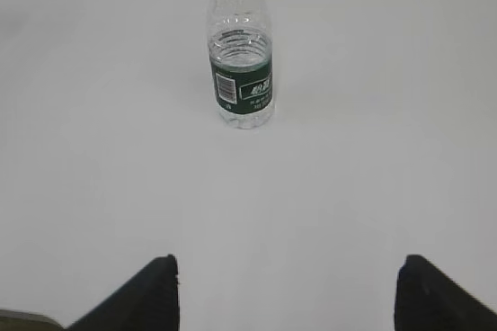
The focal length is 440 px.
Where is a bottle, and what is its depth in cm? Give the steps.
Position in the image: (238, 19)
Edges: (210, 54), (272, 51)
Apparent size = √((272 - 210)² + (54 - 51)²) = 62 px
True size ≈ 5.5 cm
Depth = focal length × true size / apparent size = 440 × 5.5 / 62 = 39.0 cm
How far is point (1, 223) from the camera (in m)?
0.367
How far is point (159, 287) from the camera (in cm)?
10.1
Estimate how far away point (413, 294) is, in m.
0.105
